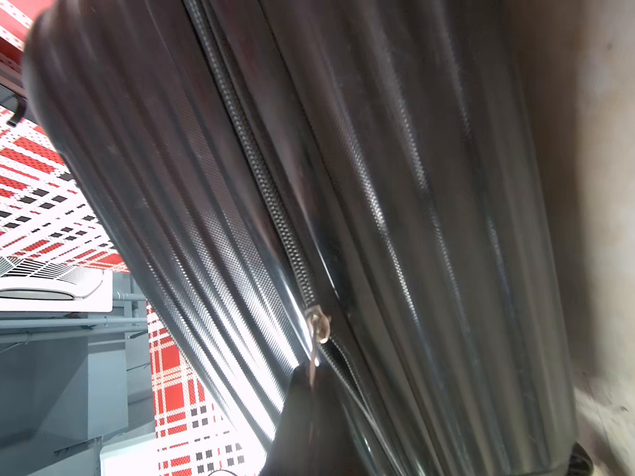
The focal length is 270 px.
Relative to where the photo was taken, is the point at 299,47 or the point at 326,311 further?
the point at 326,311

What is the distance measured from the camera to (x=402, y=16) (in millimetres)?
72

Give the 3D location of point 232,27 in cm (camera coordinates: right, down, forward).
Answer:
(-2.5, -5.8, 7.7)

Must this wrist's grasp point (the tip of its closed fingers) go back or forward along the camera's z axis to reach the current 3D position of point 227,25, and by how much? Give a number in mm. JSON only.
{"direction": "back", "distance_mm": 19}

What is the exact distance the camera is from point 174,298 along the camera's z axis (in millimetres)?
121

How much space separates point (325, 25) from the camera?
7.4 cm

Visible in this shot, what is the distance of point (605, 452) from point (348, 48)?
27.1cm

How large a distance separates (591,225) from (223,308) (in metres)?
0.166

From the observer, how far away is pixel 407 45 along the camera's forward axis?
0.074 meters

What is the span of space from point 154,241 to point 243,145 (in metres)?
0.058

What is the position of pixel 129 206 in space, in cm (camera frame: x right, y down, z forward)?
(-7.6, -1.2, 10.5)

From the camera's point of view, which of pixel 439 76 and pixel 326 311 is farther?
pixel 326 311

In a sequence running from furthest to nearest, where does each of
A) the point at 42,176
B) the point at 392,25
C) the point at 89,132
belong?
the point at 42,176 → the point at 89,132 → the point at 392,25

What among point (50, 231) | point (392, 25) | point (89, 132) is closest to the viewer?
point (392, 25)

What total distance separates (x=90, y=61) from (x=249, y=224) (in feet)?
0.241

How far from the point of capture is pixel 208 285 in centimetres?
11.6

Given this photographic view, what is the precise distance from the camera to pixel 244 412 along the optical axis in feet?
0.457

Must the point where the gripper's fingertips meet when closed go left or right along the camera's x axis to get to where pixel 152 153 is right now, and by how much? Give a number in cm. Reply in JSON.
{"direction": "left", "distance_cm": 5.8}

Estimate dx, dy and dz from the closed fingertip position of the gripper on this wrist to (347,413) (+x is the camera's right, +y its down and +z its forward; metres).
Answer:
(0.017, 0.027, 0.031)

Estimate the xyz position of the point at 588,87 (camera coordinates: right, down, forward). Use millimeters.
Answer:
(94, -49, 96)

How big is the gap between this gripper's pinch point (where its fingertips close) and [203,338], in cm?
6.1

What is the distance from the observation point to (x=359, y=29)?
74 mm

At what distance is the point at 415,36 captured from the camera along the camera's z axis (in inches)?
2.90

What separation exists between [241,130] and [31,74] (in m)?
0.079

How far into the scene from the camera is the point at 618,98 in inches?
3.48

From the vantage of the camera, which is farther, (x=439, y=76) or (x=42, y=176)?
(x=42, y=176)

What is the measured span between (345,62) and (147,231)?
3.79 inches
